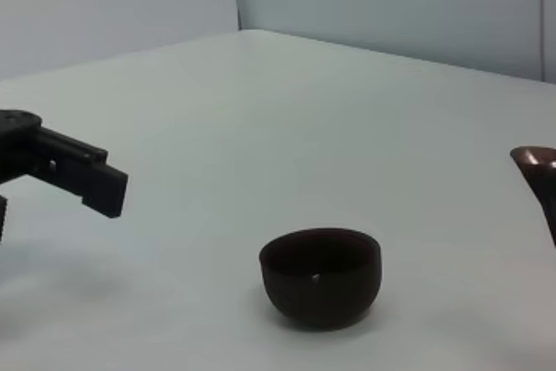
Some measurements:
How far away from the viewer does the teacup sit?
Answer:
431mm
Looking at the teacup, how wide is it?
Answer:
49mm
